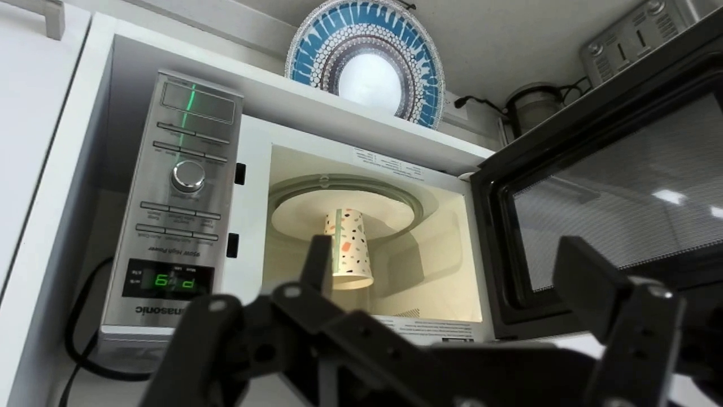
viewer distance to the speckled paper cup located at x=356, y=243: 634 mm
deeper of the point at x=686, y=103 and the white plate located at x=294, y=211: the white plate located at x=294, y=211
distance from the speckled paper cup located at x=356, y=243 to the lit silver microwave located at x=186, y=210: 298 mm
sensor-to-point at x=365, y=21 distance: 953 mm
